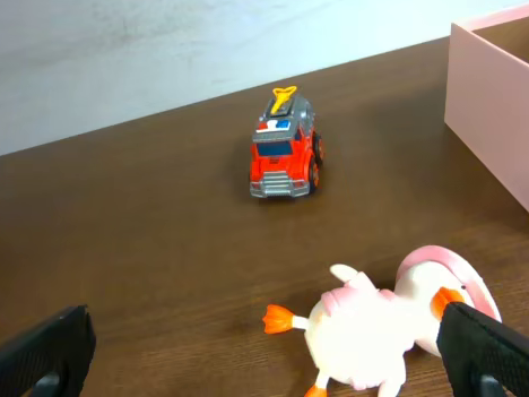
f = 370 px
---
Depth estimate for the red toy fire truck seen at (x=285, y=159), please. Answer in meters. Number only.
0.326
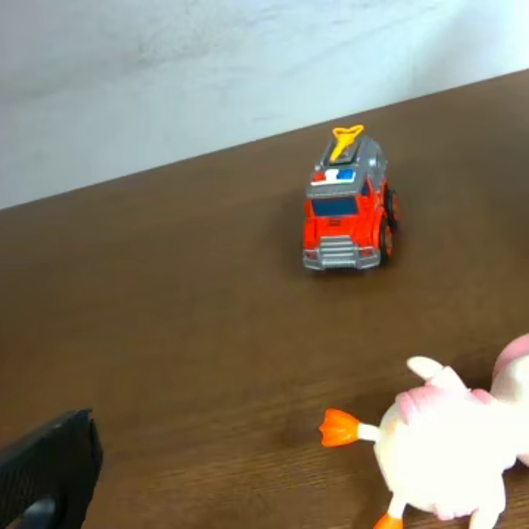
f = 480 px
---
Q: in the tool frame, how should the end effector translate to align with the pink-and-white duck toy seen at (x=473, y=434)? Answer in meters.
right by 0.060 / down by 0.073
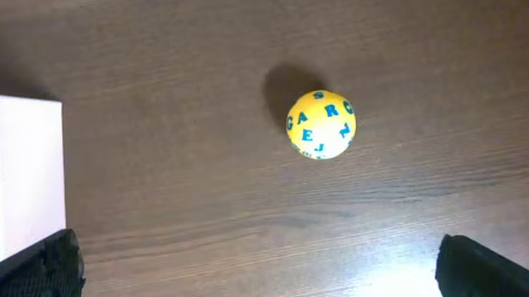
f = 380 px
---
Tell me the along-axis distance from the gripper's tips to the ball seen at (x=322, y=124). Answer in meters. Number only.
0.235
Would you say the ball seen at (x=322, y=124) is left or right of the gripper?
right
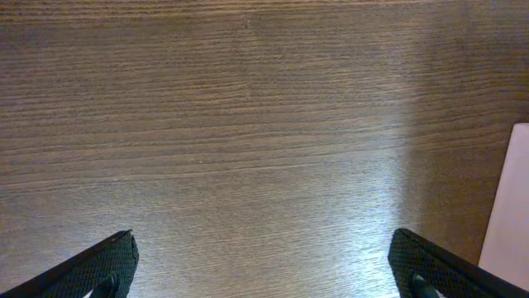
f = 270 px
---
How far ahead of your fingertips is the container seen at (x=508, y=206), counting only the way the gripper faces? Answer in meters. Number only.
0.095
